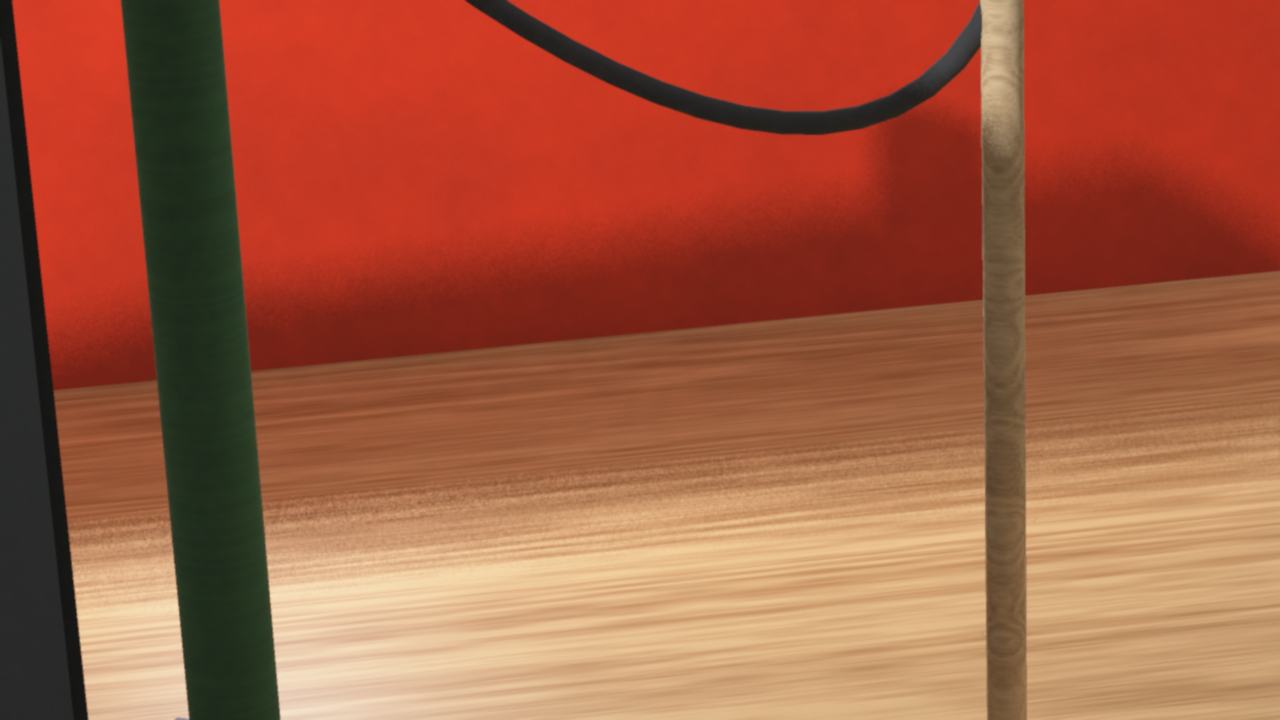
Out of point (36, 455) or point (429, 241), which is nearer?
point (36, 455)

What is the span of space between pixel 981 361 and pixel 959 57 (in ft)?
1.91

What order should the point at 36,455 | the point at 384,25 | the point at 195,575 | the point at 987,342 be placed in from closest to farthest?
the point at 36,455 → the point at 987,342 → the point at 195,575 → the point at 384,25

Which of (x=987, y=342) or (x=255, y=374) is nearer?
(x=987, y=342)

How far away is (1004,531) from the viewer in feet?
3.56

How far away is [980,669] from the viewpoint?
4.338 ft

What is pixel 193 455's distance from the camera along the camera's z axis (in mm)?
1155

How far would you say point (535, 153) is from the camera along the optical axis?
1.63 metres

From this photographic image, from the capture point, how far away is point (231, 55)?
158.8 centimetres

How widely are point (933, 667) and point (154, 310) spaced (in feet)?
1.12

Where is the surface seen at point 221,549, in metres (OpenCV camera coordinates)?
(-0.134, 0.061, 1.166)

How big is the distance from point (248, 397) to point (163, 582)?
0.28m

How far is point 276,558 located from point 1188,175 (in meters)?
0.49

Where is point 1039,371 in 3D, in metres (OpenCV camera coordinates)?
(0.175, 0.005, 1.598)

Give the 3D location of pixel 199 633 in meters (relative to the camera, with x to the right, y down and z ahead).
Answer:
(-0.142, 0.088, 1.179)

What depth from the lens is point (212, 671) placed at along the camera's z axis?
1182mm

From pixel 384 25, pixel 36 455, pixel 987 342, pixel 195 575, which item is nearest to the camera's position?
pixel 36 455

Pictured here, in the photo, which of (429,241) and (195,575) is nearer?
(195,575)

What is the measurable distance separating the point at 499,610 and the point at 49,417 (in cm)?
65.3

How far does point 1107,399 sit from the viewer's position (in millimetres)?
1564

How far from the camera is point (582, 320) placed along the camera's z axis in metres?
1.66

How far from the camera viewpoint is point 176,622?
54.71 inches

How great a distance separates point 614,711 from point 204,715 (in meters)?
0.17
